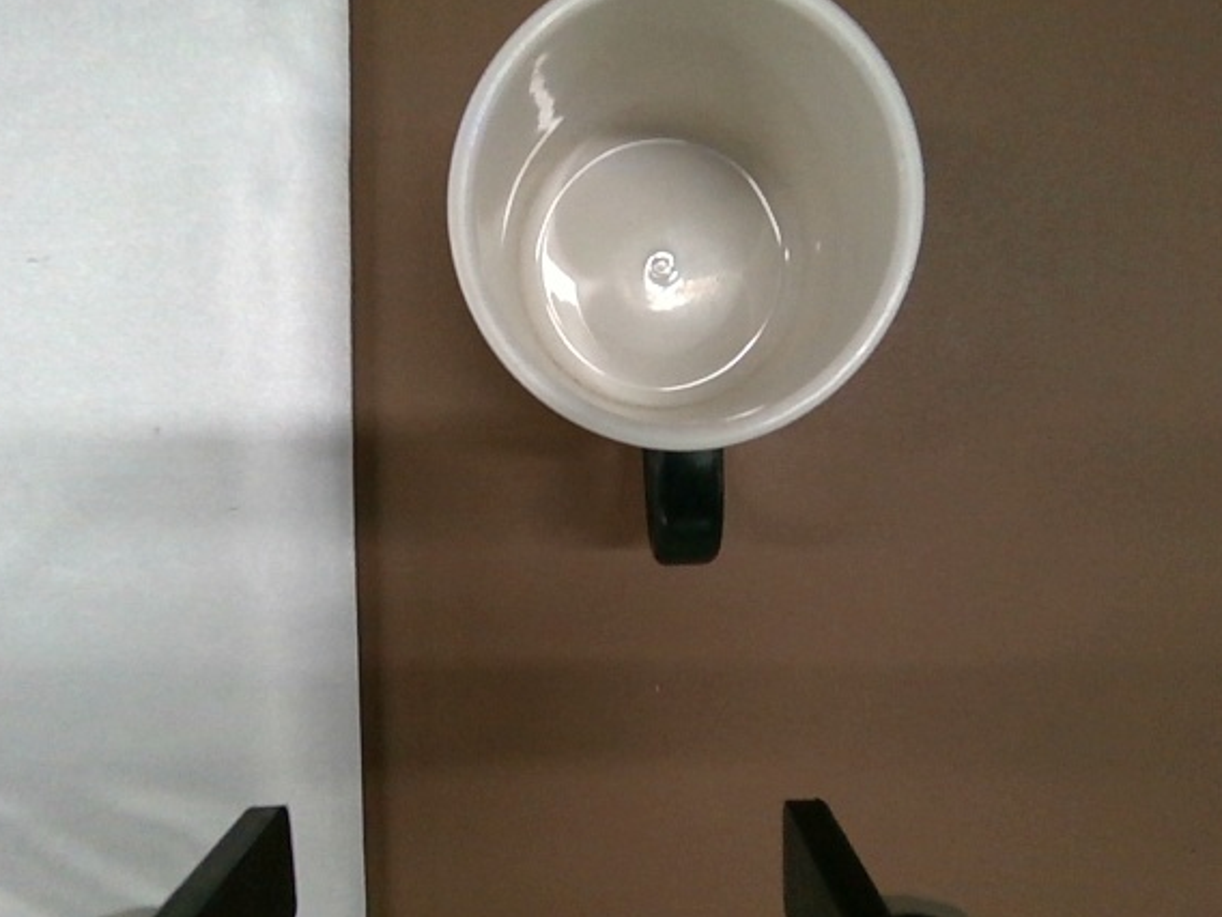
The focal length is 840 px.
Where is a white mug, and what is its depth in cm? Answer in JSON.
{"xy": [685, 218], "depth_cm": 24.7}
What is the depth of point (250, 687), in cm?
27.5
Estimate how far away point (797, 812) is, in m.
0.141
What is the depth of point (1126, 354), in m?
0.253
